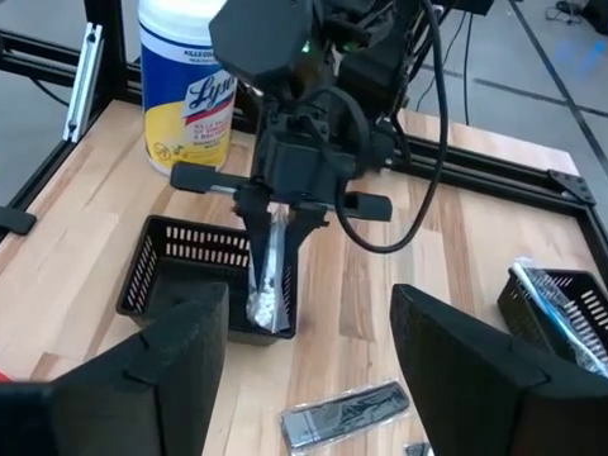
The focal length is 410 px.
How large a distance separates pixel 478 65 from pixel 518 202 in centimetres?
285.9

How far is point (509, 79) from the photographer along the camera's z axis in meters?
3.05

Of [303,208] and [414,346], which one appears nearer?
[414,346]

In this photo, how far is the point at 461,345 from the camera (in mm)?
75

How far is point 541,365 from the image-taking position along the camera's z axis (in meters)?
0.07

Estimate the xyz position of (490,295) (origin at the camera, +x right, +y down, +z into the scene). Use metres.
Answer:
(0.226, 0.083, 0.519)

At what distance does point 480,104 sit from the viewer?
270.8 cm

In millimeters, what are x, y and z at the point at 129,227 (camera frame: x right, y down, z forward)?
(-198, -1, 452)

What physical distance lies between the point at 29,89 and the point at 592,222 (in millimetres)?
2123

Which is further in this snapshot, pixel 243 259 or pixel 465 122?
pixel 465 122

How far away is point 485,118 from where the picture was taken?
2612 mm

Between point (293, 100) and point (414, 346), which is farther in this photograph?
point (293, 100)

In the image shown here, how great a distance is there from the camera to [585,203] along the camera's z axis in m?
0.66

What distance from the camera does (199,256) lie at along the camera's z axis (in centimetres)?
44.1

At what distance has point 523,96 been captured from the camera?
2915mm

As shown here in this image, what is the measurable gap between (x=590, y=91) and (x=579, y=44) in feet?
3.05

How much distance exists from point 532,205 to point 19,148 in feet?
5.72
